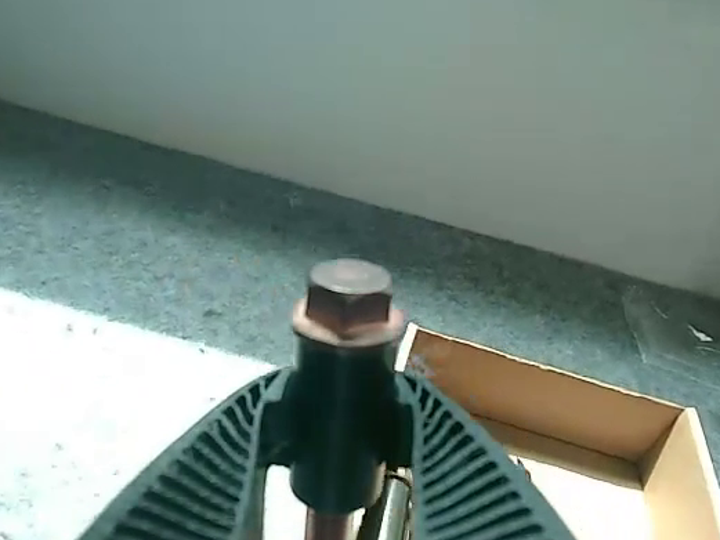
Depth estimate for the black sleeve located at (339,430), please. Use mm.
Approximately 110 mm
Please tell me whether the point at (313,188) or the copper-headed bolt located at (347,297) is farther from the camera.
The point at (313,188)
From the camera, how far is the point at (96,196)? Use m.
Approximately 0.447 m
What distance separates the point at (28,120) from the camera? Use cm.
Approximately 51.7 cm
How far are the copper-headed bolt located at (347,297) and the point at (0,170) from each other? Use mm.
Approximately 436 mm
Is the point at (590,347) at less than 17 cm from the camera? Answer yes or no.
No
